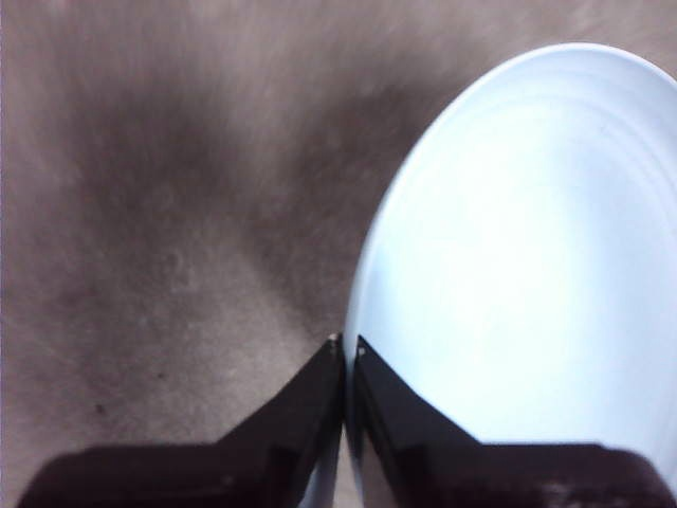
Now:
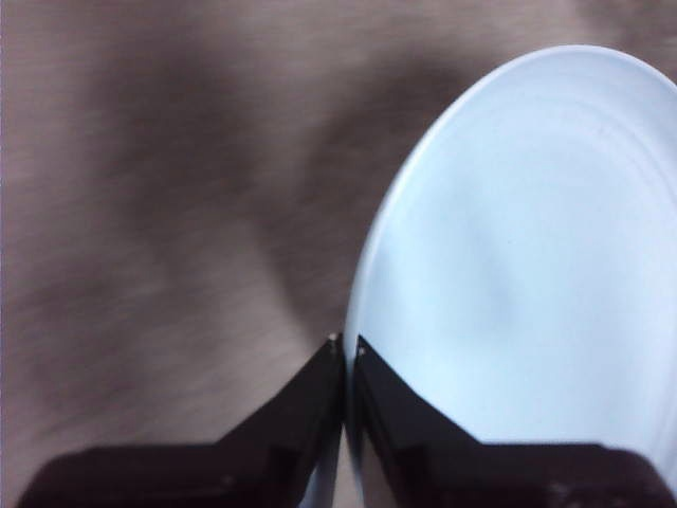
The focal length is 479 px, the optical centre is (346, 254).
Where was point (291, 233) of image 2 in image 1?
[286, 237]
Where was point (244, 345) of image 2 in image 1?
[240, 344]
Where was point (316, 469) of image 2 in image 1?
on the gripper
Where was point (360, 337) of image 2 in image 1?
on the gripper
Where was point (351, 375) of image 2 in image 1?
on the gripper
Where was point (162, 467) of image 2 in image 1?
on the gripper
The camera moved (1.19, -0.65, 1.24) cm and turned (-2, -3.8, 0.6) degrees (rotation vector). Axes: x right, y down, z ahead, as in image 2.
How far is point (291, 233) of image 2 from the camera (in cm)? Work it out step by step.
Same point in image 1: (286, 237)
Lens distortion: small
Corrected for the turn = (286, 237) rotated by (2, 3.8, -0.6) degrees = (318, 221)
Shift in x = 318 − 291 = 27 px
Pixels from centre = 318 − 346 = -28 px
Depth = (focal length × move right − pixels from centre × move ahead) / shift = (479 × 1.19 − (-28) × 1.24) / 27 = (570.01 − (-34.72)) / 27 = 604.73 / 27 = 22.4 cm
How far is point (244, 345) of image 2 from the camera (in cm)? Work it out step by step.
Same point in image 1: (240, 344)
Lens distortion: small
Corrected for the turn = (240, 344) rotated by (2, 3.8, -0.6) degrees = (274, 327)
Shift in x = 274 − 244 = 30 px
Pixels from centre = 274 − 346 = -72 px
Depth = (focal length × move right − pixels from centre × move ahead) / shift = (479 × 1.19 − (-72) × 1.24) / 30 = (570.01 − (-89.28)) / 30 = 659.29 / 30 = 22.0 cm
